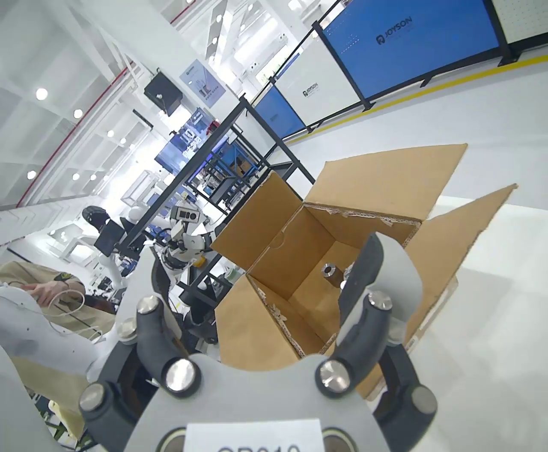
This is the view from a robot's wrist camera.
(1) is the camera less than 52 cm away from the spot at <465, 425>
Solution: yes
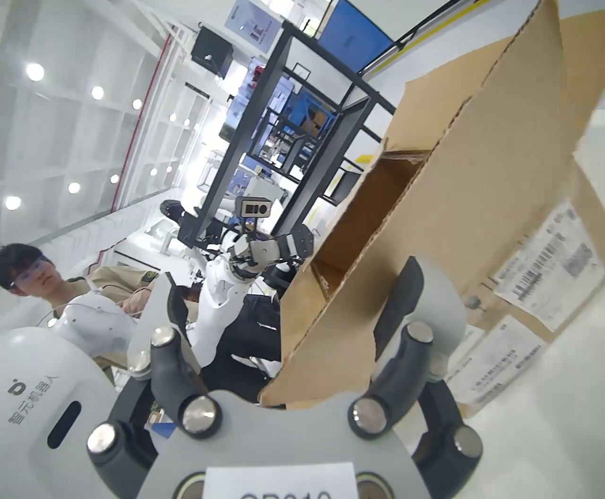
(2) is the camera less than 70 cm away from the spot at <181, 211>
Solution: no
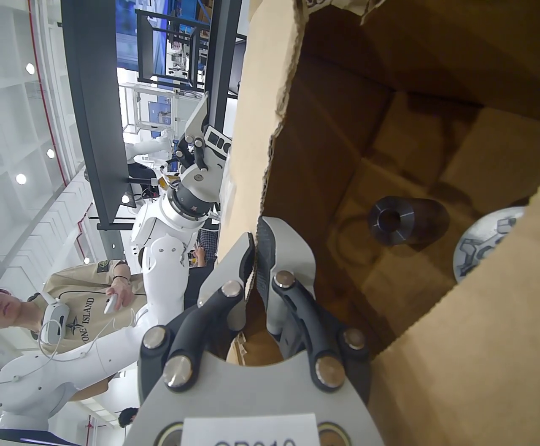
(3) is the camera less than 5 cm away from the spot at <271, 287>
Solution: no
